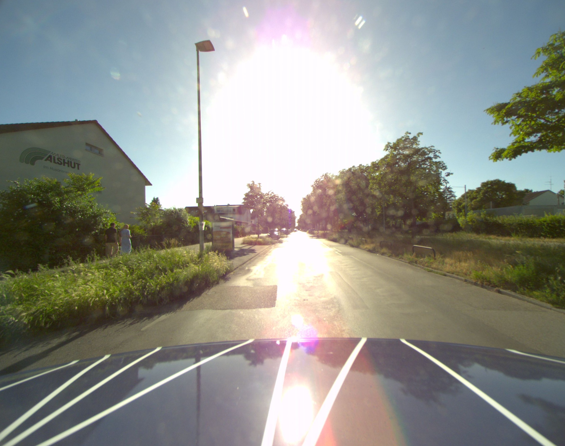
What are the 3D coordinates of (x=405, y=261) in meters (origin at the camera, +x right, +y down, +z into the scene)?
(5.48, 1.69, 9.41)

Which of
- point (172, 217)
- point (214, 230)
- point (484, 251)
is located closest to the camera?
point (484, 251)

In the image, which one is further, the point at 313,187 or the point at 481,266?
the point at 313,187

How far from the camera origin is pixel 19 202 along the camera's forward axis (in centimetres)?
853

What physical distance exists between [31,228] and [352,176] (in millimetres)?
21995

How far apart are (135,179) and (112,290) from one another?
61.6ft

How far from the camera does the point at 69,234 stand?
9.40 meters

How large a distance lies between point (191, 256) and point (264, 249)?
30.9 ft

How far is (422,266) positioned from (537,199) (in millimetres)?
80932

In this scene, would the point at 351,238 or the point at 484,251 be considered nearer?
the point at 484,251

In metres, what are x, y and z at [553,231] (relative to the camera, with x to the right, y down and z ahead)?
(17.41, 0.58, 13.32)

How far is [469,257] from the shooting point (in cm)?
823

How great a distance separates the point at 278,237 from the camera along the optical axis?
109 ft

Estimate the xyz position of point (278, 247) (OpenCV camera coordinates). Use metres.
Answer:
(-0.27, 2.16, 19.13)

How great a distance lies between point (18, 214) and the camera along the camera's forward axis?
8216 mm

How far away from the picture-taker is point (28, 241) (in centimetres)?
808

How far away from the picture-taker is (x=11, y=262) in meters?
7.66

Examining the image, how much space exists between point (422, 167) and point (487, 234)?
11534 mm

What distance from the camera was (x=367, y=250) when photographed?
47.3 ft

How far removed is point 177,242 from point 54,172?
316 inches

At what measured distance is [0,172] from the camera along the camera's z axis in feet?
37.2

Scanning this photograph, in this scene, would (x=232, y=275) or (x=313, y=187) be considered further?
(x=313, y=187)

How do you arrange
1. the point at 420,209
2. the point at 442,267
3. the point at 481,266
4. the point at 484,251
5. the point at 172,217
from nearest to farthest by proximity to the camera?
the point at 481,266 → the point at 442,267 → the point at 484,251 → the point at 172,217 → the point at 420,209
